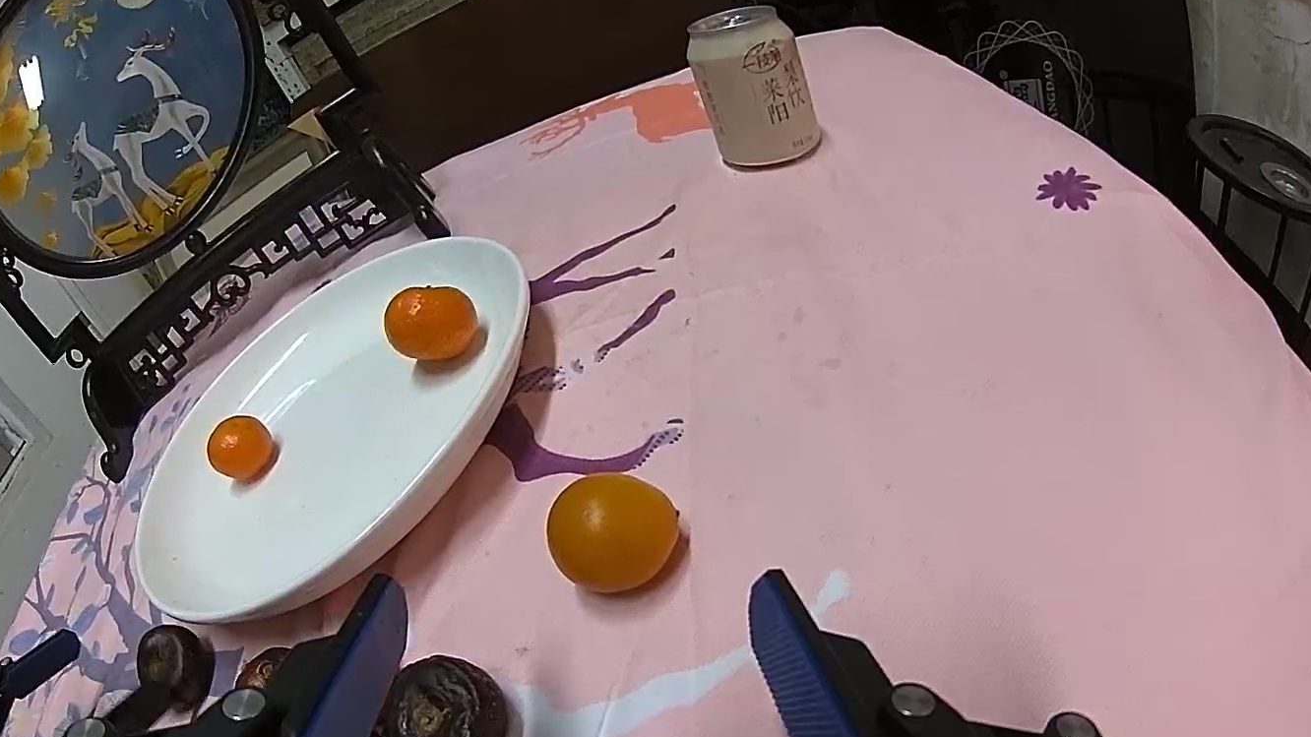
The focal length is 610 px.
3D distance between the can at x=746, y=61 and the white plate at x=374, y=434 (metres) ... 0.28
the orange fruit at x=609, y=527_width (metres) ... 0.04
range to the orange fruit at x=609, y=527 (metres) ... 0.17
